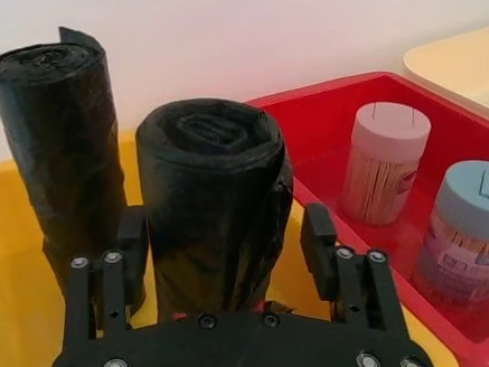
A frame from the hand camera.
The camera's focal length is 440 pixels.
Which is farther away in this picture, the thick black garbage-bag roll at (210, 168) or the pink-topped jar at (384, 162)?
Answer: The pink-topped jar
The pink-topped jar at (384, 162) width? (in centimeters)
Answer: 5.4 centimeters
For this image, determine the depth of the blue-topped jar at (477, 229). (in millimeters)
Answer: 257 millimeters
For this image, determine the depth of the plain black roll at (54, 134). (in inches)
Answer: 7.3 inches
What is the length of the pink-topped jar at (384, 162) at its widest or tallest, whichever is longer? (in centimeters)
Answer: 10.1 centimeters
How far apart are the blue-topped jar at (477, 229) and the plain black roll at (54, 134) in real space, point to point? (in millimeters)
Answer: 237 millimeters
